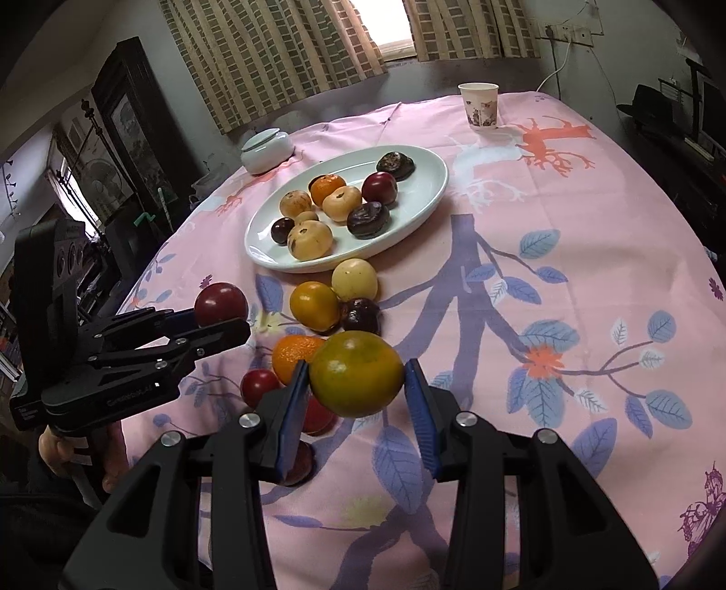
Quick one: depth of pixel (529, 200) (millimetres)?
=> 237 millimetres.
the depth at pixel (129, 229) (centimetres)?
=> 151.3 centimetres.
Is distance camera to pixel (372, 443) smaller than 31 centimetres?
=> Yes.
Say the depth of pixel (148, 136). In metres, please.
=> 1.093 metres.
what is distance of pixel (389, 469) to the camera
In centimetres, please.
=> 13.9 centimetres.
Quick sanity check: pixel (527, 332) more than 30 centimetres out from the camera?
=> No.
